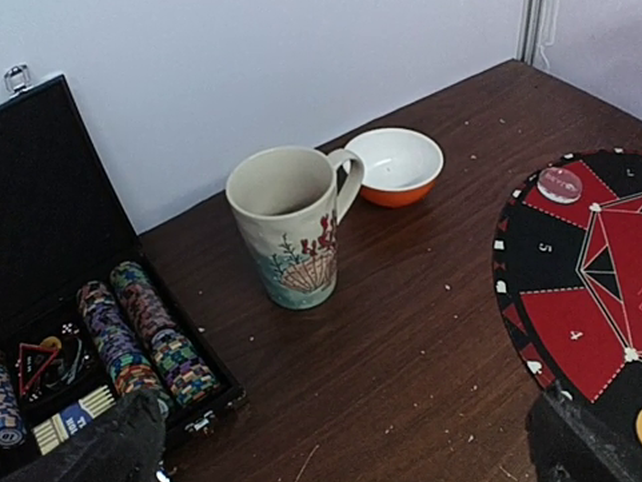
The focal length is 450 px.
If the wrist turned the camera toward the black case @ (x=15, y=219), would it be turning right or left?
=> left
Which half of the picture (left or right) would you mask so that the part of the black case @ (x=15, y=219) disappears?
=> left
